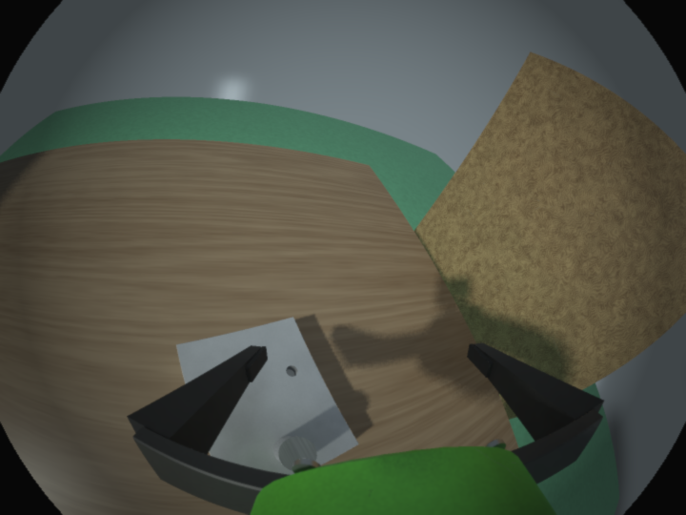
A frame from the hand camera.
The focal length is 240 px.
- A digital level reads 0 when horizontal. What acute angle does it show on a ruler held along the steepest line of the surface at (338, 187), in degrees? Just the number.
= 0
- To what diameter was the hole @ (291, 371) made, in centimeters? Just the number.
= 0.8
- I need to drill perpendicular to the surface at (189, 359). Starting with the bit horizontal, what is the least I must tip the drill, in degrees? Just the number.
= 90
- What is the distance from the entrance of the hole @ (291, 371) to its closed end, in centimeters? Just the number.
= 1.1
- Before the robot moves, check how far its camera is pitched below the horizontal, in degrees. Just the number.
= 43
